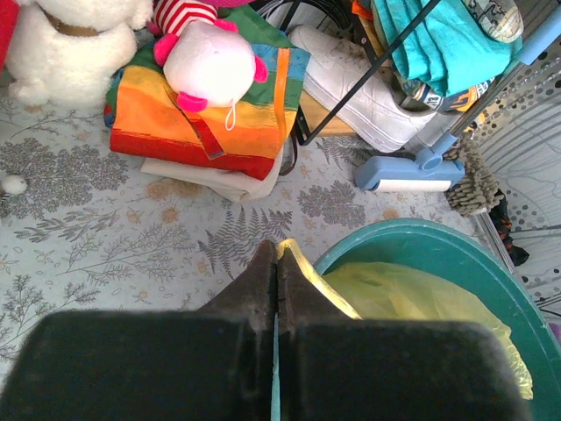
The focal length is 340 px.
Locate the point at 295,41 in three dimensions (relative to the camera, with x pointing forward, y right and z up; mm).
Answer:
(580, 26, 299)

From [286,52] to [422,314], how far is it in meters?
0.466

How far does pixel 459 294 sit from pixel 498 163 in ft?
2.258

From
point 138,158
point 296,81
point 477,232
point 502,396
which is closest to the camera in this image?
point 502,396

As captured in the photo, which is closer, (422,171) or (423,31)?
(423,31)

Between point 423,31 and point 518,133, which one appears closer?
point 423,31

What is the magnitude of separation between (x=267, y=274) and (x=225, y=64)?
413mm

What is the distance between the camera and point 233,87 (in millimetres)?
469

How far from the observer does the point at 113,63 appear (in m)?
0.424

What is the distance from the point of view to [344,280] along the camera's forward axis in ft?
0.851

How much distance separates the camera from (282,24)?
1.944 feet

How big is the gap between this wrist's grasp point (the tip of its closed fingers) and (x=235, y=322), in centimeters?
10.9

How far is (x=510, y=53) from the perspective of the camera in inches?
18.34

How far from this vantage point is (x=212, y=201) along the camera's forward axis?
0.491 m

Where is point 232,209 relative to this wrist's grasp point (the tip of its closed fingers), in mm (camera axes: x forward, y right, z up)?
(350, -68, 26)

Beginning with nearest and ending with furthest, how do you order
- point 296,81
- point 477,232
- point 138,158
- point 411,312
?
point 411,312 < point 138,158 < point 296,81 < point 477,232

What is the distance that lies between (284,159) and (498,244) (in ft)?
1.563

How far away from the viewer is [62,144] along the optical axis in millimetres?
431

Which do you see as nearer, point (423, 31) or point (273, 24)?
point (423, 31)

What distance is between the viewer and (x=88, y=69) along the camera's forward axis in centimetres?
40.4

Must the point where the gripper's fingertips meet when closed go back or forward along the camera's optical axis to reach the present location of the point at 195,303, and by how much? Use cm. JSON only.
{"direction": "forward", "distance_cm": 27.9}

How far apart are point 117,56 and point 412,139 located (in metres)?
0.498

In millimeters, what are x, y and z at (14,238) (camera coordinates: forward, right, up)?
(373, -295, -24)

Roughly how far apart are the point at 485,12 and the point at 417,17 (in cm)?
14.0

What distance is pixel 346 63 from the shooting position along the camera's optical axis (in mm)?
566

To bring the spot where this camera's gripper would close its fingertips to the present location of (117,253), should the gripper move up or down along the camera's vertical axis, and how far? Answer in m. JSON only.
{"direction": "down", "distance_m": 0.029}

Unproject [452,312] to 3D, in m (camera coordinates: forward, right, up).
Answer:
(0.225, 0.114, -0.064)
